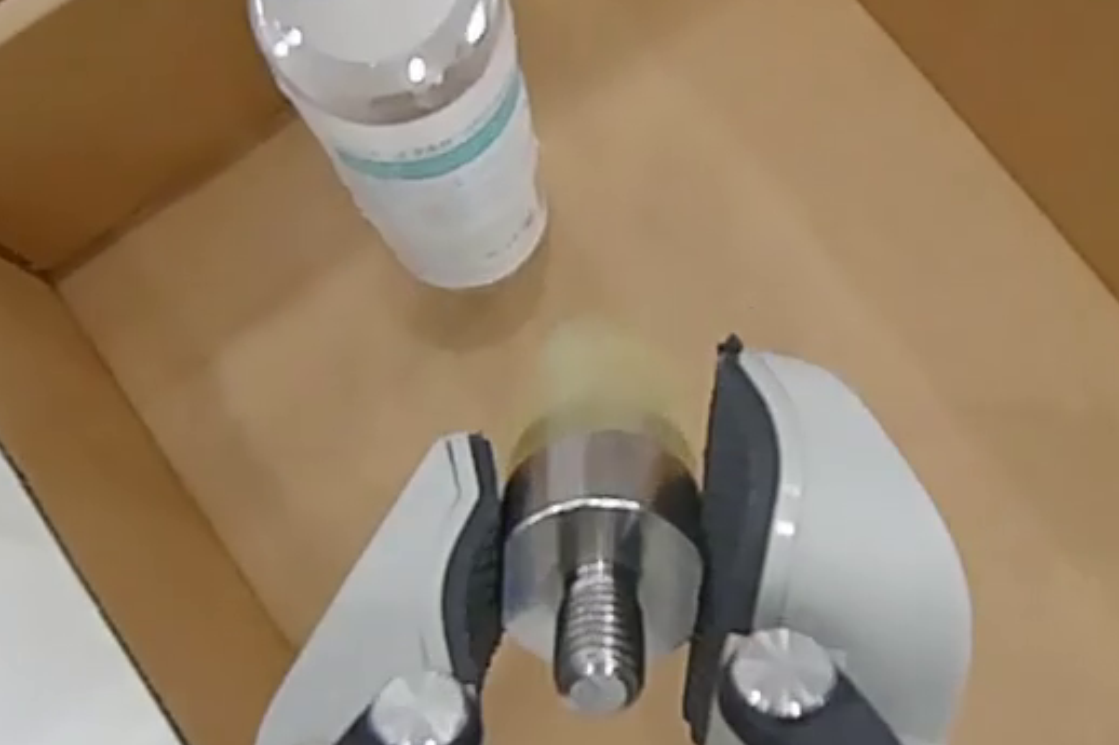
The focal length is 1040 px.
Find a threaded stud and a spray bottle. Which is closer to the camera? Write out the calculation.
Threaded stud: at (588, 556), depth: about 11.3 cm
Spray bottle: at (394, 55), depth: about 15.0 cm
Compare the depths: 11.3 < 15.0
Closer to the camera: threaded stud
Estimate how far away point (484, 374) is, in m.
0.241
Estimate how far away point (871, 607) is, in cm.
10.1
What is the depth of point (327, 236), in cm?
24.7
